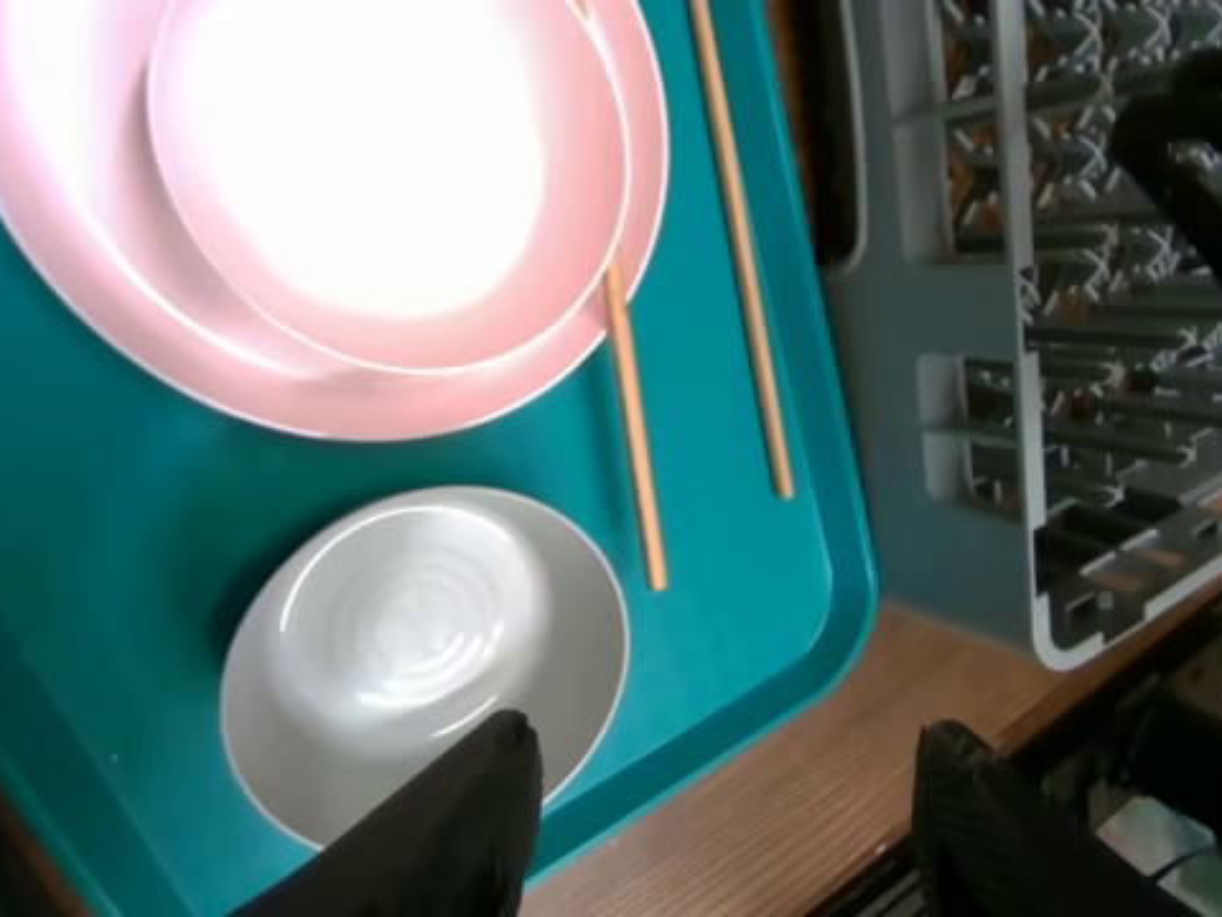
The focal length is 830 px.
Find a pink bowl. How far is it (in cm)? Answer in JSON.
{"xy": [403, 220], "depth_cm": 25.8}
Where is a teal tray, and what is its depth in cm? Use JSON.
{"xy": [113, 508], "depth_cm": 23.7}
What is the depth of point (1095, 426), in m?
0.443
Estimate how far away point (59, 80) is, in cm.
20.8
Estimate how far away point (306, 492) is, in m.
0.263
